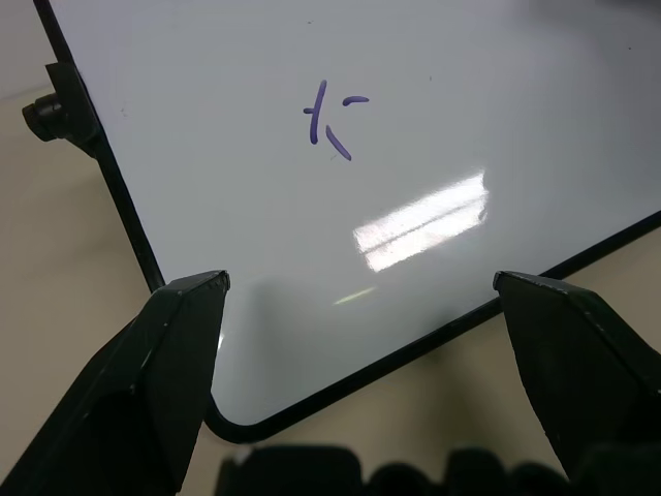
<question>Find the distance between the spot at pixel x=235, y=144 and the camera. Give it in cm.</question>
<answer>About 14.1 centimeters from the camera.</answer>
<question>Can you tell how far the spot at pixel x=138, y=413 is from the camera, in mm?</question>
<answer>That's 61 millimeters.</answer>
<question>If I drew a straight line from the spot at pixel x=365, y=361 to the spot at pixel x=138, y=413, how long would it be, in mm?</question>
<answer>About 72 millimeters.</answer>
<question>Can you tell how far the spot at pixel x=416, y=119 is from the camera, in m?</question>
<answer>The depth is 0.150 meters.</answer>
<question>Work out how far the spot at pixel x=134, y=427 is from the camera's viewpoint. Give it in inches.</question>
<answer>Estimated at 2.4 inches.</answer>
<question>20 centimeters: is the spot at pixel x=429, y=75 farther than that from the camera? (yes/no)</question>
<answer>no</answer>
